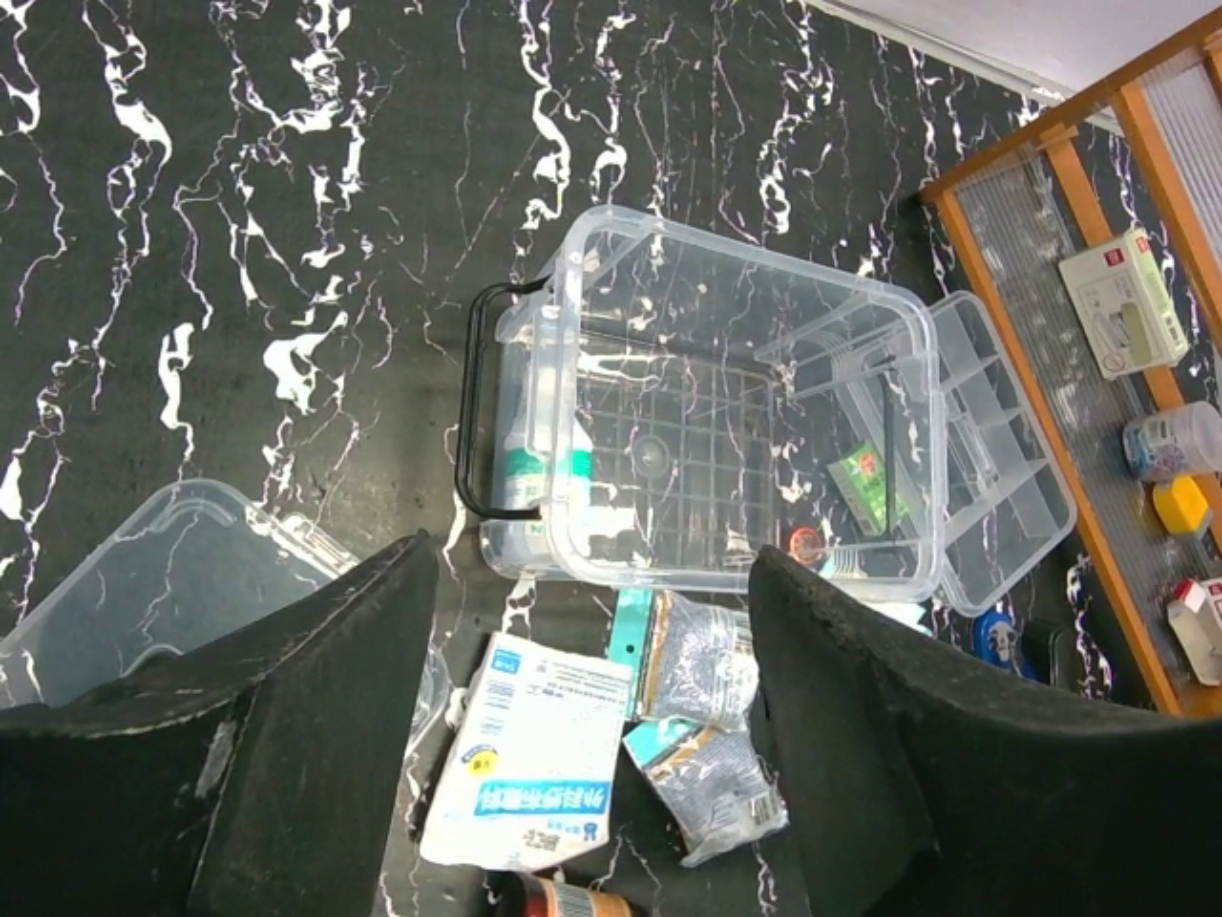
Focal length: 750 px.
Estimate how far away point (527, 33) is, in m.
0.467
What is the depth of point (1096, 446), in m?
0.632
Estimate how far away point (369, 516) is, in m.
0.383
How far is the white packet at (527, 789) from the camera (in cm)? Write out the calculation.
True size ≈ 10.9 cm
Edge pixels: (506, 869), (563, 653)
Size in the image = √((563 - 506)² + (869 - 653)²) = 223 px
Distance = focal length × true size / size in the image = 750 × 10.9 / 223 = 36.7 cm
